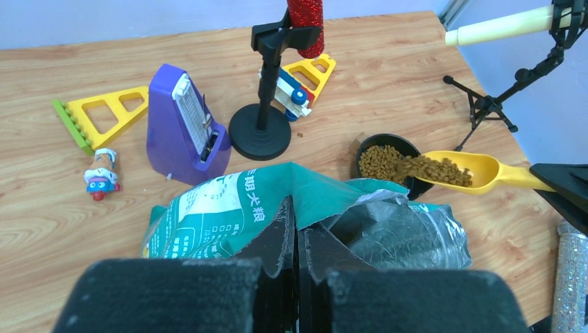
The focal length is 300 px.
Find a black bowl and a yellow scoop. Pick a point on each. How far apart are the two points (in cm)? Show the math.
Black bowl: at (417, 186), depth ≈ 49.1 cm
Yellow scoop: at (493, 173), depth ≈ 40.0 cm
Difference across the image ≈ 7.1 cm
Depth difference = 49.1 - 40.0 = 9.1 cm
Distance = sqrt(difference across the image^2 + depth difference^2) = sqrt(7.1^2 + 9.1^2) = 11.5 cm
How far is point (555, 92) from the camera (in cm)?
60.4
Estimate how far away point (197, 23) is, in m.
0.58
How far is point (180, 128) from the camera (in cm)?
35.3
